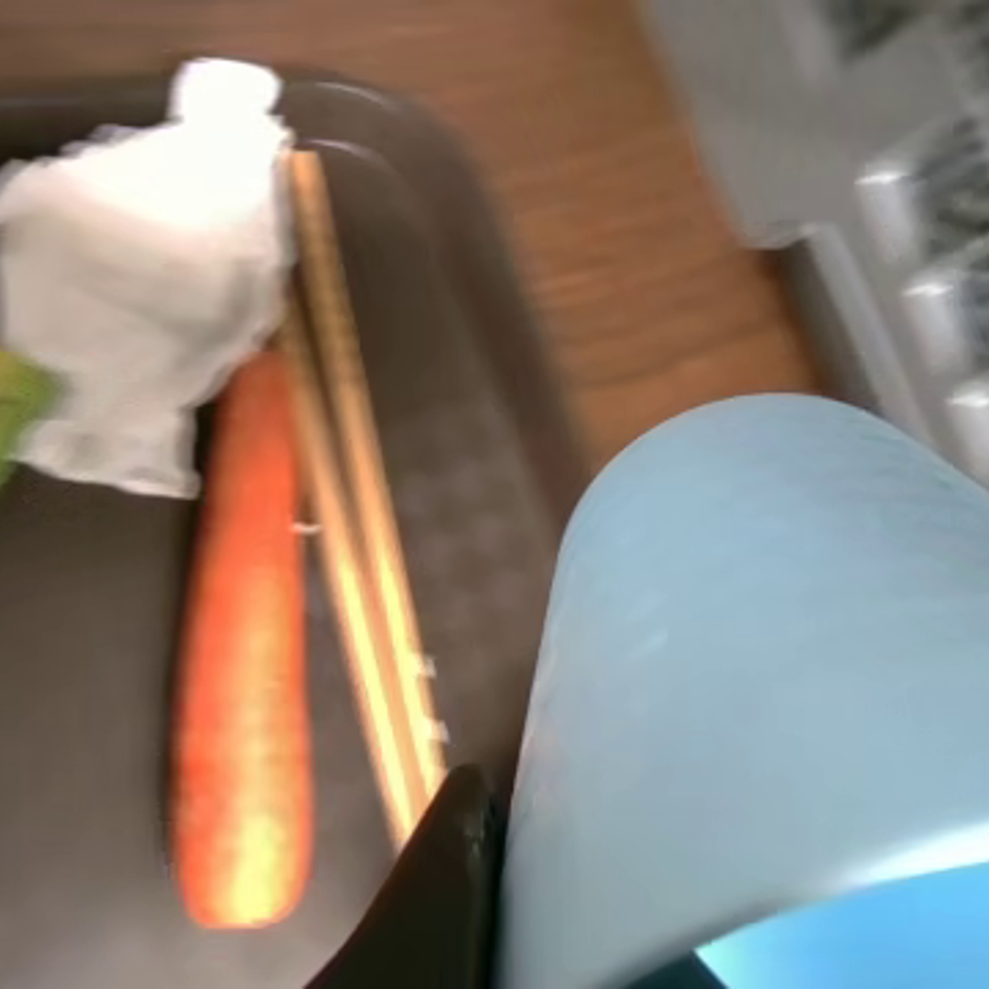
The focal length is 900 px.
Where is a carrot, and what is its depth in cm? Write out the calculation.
Location: (243, 745)
Edge pixels: (243, 369), (243, 927)
Size in the image = 927 - 369 = 558 px
Real size ≈ 13.2 cm
Distance = focal length · real size / size in the image = 900 · 13.2 / 558 = 21.3 cm
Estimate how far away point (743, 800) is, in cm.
5.8
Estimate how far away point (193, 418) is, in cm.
22.7
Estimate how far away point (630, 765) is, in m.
0.067
